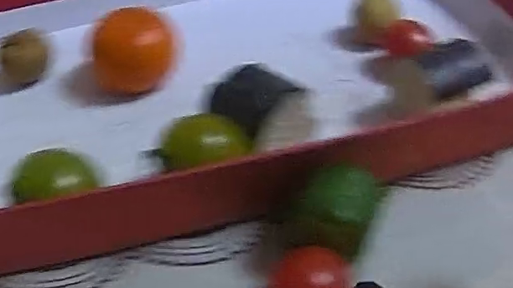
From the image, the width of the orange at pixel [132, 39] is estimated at thirty-eight millimetres.
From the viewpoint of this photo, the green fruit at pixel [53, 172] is two hundred thirteen millimetres away.
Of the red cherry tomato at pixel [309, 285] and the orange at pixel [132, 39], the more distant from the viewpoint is the orange.
